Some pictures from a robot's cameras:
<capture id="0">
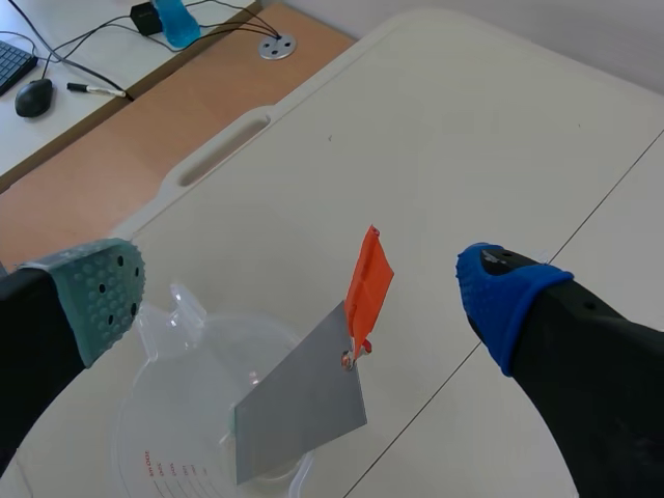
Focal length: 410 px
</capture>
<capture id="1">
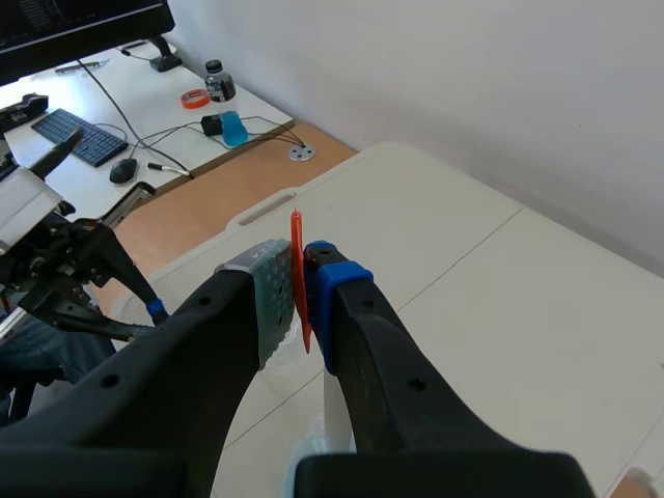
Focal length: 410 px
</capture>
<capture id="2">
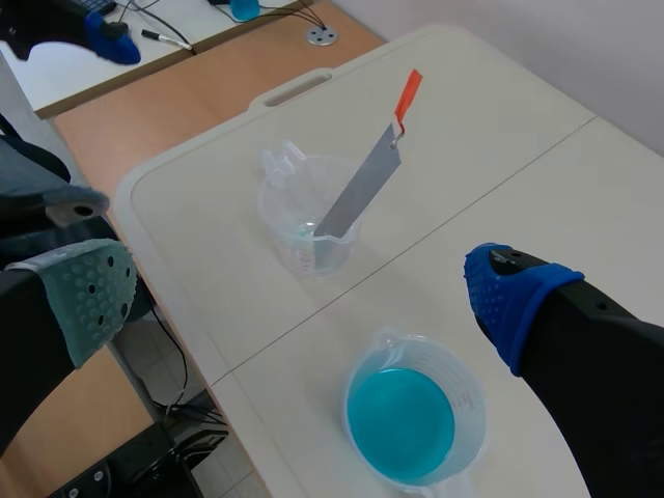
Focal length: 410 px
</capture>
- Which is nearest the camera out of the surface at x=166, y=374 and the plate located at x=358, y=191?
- I'd say the plate located at x=358, y=191.
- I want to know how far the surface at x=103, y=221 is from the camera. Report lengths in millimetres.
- Depth: 1058 mm.
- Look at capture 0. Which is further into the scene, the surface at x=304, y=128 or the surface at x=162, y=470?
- I think the surface at x=304, y=128.
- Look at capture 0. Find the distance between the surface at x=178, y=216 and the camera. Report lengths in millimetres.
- The surface at x=178, y=216 sits about 338 mm away.
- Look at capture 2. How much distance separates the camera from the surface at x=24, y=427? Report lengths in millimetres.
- Close to 529 mm.
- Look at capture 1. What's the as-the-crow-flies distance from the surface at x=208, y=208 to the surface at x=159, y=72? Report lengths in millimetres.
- Roughly 862 mm in a straight line.
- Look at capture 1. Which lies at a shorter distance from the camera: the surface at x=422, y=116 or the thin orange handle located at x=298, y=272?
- Looks like the thin orange handle located at x=298, y=272.
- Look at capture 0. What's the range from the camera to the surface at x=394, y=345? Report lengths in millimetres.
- I'd estimate 265 mm.
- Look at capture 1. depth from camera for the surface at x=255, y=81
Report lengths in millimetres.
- Close to 1316 mm.
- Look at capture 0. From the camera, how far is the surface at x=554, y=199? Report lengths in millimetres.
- It's about 298 mm away.
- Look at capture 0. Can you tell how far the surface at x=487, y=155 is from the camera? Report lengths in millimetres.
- It's 326 mm away.
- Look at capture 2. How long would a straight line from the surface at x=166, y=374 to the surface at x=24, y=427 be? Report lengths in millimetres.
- That's roughly 743 mm.
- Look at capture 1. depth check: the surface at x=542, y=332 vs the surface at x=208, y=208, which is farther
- That's the surface at x=208, y=208.
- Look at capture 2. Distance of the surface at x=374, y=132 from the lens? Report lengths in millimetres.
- Somewhere near 495 mm.
